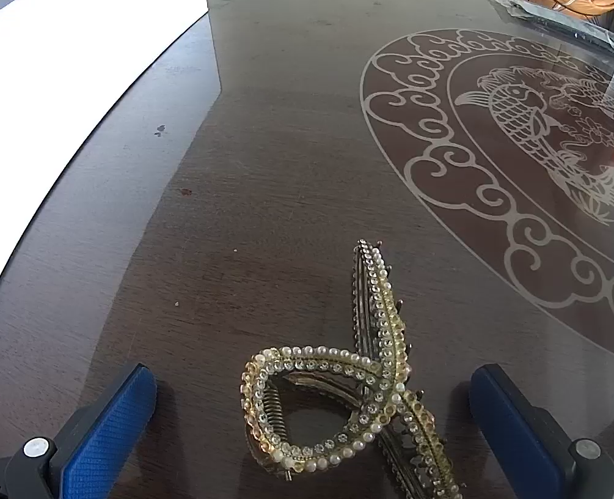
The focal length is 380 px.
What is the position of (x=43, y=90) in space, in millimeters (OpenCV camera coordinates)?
(-134, -82, 145)

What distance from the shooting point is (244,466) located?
0.323 ft

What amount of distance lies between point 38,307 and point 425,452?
0.155 metres

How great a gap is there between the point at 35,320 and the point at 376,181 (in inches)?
6.31

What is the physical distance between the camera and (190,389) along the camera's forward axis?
0.113 metres

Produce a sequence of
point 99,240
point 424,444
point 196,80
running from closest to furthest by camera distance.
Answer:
point 424,444 < point 99,240 < point 196,80

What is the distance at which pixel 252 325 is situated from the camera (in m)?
0.126

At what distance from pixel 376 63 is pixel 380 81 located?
2.8cm

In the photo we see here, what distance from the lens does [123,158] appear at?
0.180m

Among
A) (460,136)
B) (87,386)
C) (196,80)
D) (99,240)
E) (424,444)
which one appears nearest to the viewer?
(424,444)

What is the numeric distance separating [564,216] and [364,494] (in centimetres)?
15.4

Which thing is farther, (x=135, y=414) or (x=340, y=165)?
(x=340, y=165)

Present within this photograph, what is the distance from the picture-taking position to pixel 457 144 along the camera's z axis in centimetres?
18.2

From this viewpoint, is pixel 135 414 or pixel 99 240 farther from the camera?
pixel 99 240

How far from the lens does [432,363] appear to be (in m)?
0.117

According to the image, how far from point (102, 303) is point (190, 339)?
0.042 meters

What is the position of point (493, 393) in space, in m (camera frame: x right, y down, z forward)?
(0.052, 0.040, 0.090)

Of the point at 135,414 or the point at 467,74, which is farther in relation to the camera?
the point at 467,74

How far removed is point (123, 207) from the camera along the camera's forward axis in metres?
0.159

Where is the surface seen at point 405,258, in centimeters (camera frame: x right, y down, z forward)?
(3.8, 0.4, 14.1)

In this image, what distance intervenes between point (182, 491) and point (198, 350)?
0.158 ft

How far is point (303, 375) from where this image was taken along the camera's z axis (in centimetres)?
10.6

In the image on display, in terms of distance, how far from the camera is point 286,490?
0.094 meters
